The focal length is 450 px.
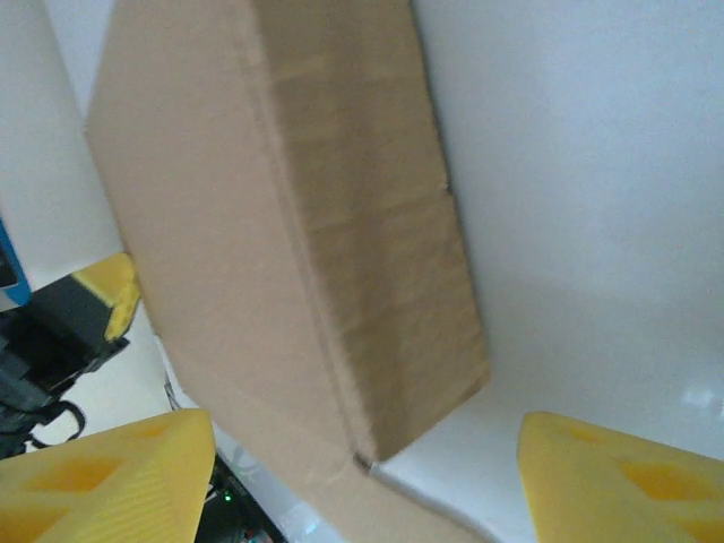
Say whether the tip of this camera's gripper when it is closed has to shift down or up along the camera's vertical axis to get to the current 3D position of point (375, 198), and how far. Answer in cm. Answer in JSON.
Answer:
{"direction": "up", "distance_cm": 5.3}

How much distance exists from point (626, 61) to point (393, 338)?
82mm

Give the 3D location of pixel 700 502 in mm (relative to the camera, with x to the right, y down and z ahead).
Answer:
(46, 31, 59)

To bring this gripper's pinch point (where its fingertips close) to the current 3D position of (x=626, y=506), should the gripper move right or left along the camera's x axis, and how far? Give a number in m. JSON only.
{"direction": "right", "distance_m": 0.034}

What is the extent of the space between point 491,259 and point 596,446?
6.7 centimetres

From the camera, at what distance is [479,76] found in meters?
0.12

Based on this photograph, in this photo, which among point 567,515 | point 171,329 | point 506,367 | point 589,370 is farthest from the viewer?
point 171,329

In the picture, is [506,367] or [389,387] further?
[506,367]

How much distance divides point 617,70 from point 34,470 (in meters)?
0.13

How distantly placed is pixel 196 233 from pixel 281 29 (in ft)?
0.33

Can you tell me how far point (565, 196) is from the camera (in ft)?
0.35

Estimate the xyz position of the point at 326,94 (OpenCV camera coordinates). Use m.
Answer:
(-0.008, -0.043, 0.108)

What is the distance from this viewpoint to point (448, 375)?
132 mm

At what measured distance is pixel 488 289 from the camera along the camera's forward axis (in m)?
0.14

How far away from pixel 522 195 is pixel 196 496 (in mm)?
103

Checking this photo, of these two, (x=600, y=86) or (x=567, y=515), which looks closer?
(x=567, y=515)

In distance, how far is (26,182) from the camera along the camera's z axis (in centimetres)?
61.3

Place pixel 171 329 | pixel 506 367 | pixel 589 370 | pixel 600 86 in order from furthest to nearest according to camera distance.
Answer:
pixel 171 329 → pixel 506 367 → pixel 589 370 → pixel 600 86

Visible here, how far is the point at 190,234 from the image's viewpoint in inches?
7.34

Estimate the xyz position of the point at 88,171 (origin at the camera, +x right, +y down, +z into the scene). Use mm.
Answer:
(-402, -149, 654)

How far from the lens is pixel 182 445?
0.08 metres

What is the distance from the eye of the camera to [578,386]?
122 millimetres

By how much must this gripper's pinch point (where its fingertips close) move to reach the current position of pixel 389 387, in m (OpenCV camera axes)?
(0.007, -0.002, 0.027)

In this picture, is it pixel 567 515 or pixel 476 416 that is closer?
pixel 567 515

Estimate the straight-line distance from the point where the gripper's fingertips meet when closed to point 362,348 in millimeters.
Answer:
26

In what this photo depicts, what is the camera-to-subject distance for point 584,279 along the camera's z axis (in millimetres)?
111

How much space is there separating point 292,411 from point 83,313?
9.05 inches
